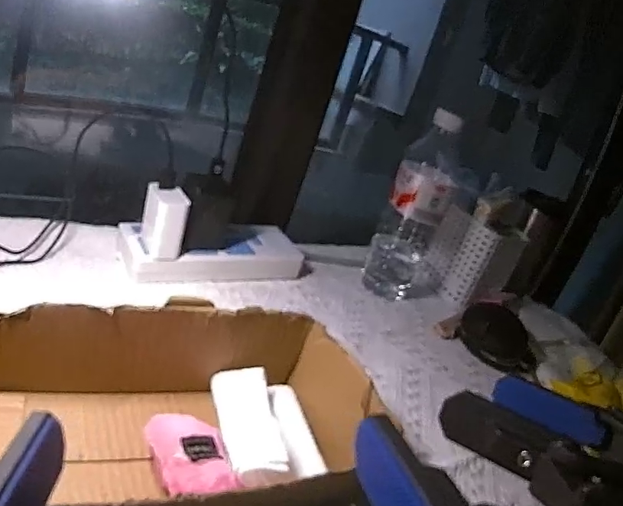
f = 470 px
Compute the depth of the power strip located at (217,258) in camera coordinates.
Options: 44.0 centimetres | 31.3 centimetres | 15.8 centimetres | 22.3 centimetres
44.0 centimetres
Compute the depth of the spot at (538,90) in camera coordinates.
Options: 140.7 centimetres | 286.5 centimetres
140.7 centimetres
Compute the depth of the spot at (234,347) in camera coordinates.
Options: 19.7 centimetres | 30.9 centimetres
30.9 centimetres
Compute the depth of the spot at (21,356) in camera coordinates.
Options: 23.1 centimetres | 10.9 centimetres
23.1 centimetres
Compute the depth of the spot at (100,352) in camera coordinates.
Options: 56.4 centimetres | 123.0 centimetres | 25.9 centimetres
25.9 centimetres
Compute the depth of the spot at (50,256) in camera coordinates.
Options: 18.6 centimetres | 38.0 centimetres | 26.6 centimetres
38.0 centimetres
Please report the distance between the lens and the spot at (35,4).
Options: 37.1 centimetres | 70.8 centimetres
37.1 centimetres
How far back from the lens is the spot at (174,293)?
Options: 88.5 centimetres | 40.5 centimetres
40.5 centimetres
